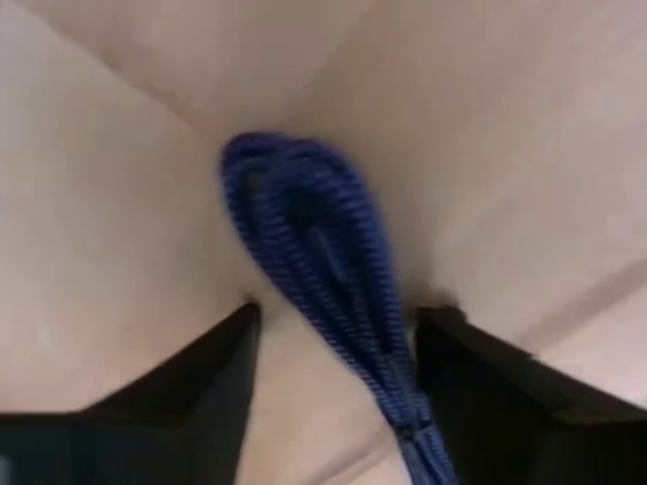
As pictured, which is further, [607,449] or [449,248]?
[449,248]

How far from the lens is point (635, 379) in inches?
4.28

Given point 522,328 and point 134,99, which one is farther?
point 522,328

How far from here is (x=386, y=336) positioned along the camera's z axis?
0.295ft

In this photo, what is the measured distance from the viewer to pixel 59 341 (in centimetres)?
8.8

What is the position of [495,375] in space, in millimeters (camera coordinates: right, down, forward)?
(28, 22, 72)

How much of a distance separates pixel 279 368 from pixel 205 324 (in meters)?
0.02

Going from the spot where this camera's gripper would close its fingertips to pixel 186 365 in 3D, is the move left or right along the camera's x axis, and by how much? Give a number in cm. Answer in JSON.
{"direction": "left", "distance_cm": 2.7}

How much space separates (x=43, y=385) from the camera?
9.6cm

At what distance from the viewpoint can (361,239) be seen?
7.5 centimetres

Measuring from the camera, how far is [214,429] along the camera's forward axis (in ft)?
0.22

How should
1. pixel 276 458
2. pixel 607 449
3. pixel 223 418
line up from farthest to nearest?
pixel 276 458 → pixel 223 418 → pixel 607 449

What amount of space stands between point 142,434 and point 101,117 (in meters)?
0.04

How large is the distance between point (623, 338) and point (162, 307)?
99 mm

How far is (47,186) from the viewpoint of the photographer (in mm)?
67

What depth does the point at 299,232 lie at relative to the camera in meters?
0.08

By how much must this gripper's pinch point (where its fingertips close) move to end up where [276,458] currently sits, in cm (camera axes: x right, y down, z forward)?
(-1.7, 4.0, 0.9)

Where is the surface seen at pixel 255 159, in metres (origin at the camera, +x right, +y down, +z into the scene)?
(-0.011, -0.013, 0.067)

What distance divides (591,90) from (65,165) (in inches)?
3.10

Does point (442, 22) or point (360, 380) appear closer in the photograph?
point (442, 22)

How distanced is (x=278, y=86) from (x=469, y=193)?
3.6 centimetres

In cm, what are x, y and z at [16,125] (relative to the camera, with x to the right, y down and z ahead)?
(-4.5, -1.7, 6.1)

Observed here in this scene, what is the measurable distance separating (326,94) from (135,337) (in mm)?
60

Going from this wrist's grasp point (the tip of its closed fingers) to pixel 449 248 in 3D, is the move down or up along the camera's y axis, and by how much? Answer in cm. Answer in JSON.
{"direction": "up", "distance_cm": 1.8}

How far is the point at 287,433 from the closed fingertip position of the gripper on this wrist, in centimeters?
3.2

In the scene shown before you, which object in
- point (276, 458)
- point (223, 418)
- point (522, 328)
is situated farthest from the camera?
point (276, 458)

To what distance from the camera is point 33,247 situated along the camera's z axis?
0.241ft
